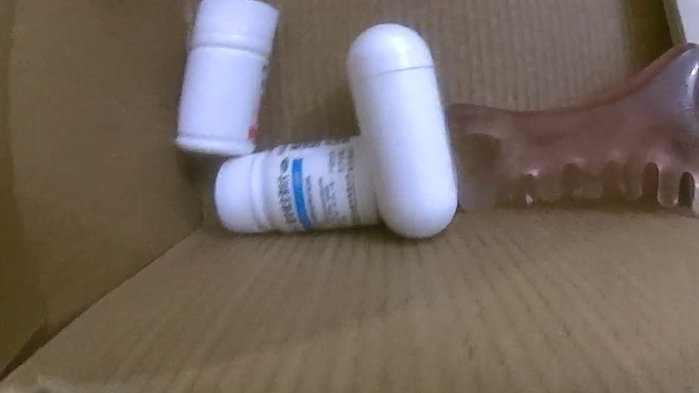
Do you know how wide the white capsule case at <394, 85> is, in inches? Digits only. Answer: 0.8
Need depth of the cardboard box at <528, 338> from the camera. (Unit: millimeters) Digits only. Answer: 51
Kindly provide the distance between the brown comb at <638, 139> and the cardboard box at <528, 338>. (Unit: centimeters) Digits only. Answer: 8.7
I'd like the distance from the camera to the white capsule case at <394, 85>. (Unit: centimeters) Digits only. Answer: 8.1
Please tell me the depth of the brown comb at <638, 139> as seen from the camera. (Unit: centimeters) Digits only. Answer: 9.8
